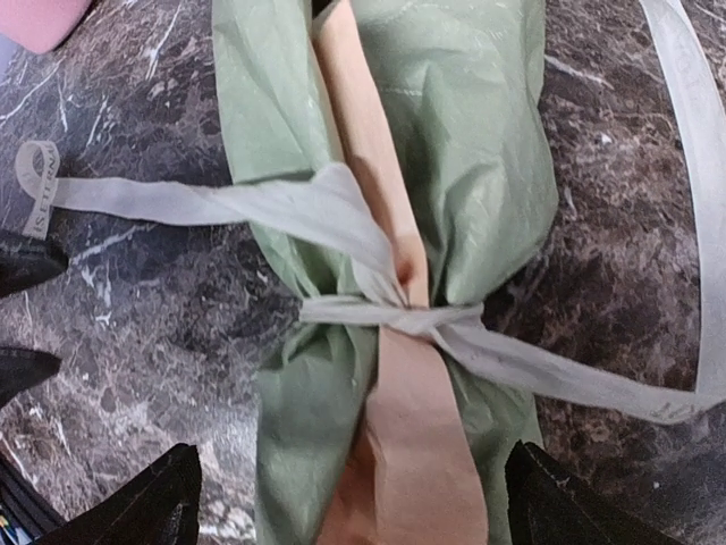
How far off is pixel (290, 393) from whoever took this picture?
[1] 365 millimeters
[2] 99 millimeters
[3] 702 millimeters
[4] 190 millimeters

2

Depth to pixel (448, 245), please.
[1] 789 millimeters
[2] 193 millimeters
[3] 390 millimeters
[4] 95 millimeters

4

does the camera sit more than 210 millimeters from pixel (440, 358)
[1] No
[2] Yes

1

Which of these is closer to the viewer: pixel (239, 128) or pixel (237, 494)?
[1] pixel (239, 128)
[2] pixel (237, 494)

1

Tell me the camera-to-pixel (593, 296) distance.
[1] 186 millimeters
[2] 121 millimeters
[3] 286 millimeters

2

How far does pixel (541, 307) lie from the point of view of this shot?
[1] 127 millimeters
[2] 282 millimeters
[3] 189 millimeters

1

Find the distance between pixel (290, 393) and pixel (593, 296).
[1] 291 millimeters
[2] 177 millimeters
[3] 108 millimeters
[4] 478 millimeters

3

